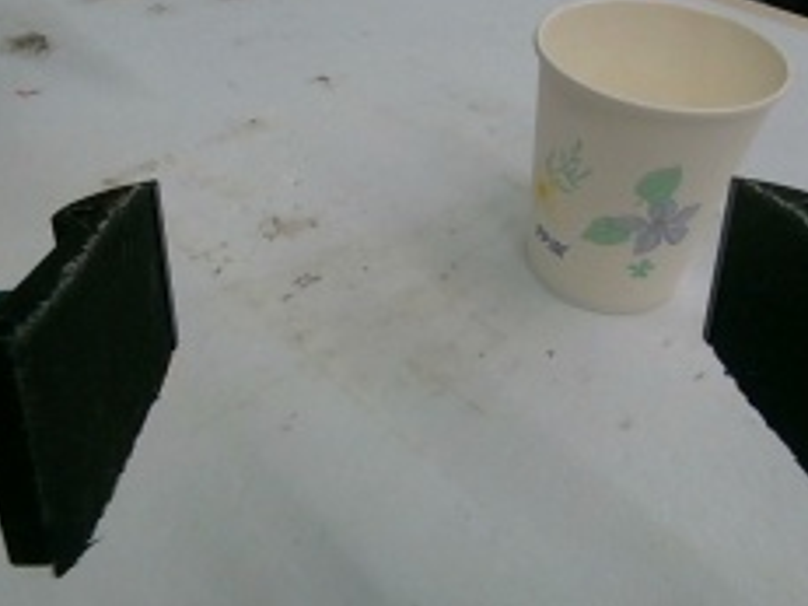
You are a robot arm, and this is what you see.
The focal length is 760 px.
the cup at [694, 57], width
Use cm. 5.6 centimeters
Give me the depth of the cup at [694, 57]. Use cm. 24.1 centimeters
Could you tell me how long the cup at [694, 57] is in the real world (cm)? 9.6 centimeters
